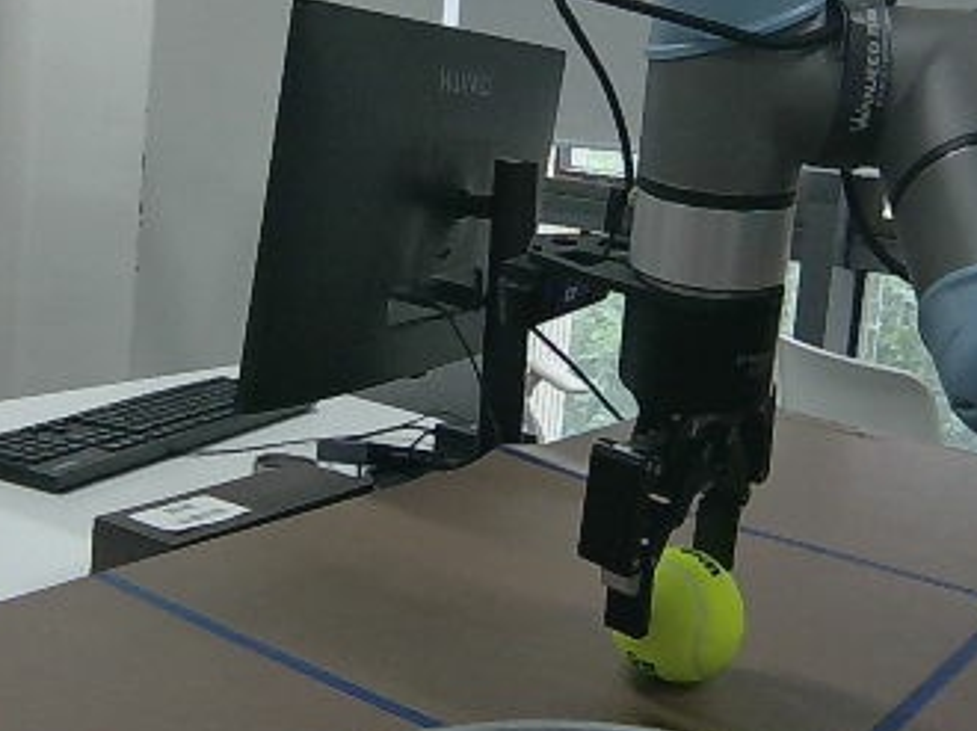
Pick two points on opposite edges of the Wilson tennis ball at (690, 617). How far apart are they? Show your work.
Physical size ~ 6.3 cm
Edges: (655, 675), (722, 566)
Size in pixels = sqrt((722 - 655)**2 + (675 - 566)**2) = 128 px
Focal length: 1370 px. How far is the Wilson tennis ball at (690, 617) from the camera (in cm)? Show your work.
Depth = focal length * physical size / size in pixels = 1370 * 6.3 / 128 = 67.4 cm
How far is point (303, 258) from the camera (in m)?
1.053
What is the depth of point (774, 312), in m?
0.624
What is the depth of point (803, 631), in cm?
78.1
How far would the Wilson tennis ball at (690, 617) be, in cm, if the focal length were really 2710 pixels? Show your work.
Depth = focal length * physical size / size in pixels = 2710 * 6.3 / 128 = 133.4 cm
